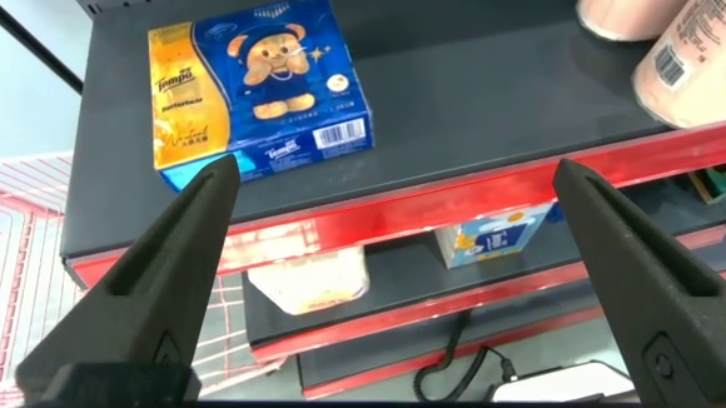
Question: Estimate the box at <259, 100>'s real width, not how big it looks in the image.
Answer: About 0.153 metres.

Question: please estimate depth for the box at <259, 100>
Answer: About 0.305 metres.

